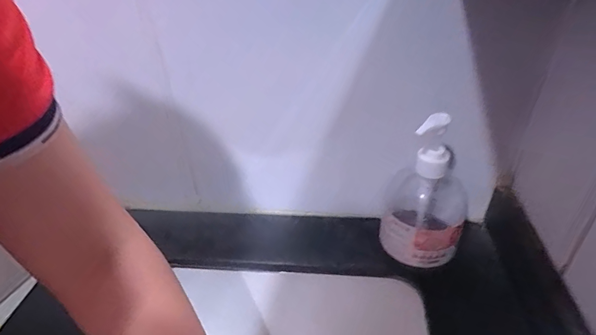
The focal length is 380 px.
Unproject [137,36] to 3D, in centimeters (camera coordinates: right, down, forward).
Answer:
(-17.3, -14.1, 40.7)

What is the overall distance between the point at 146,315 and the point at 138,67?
267 millimetres

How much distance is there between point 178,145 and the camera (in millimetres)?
465

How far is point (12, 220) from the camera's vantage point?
0.27 m

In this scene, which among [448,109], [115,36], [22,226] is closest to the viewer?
[22,226]

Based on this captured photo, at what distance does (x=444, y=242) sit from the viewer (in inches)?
14.75

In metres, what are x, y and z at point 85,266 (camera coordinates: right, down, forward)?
(-0.163, 0.076, 0.291)

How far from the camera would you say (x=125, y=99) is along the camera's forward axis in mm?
443

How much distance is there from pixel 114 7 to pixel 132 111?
11.5 centimetres

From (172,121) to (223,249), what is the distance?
0.16 m

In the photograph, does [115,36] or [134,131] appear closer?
[115,36]

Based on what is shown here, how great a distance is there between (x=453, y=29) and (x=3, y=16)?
0.30 m

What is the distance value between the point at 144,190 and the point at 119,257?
0.693ft

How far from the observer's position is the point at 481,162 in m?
0.39

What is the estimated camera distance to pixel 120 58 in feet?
1.38

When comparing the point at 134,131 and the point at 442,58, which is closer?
the point at 442,58

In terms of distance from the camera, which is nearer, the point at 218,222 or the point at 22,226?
the point at 22,226

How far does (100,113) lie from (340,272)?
340 millimetres

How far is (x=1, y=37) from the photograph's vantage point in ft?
0.69

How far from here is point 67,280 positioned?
0.29m

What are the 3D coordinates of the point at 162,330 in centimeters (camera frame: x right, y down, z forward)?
(-11.0, 13.3, 30.9)

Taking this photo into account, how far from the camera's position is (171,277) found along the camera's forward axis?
332mm

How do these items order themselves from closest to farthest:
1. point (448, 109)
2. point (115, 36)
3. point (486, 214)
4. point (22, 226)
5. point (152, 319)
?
point (22, 226), point (152, 319), point (448, 109), point (115, 36), point (486, 214)
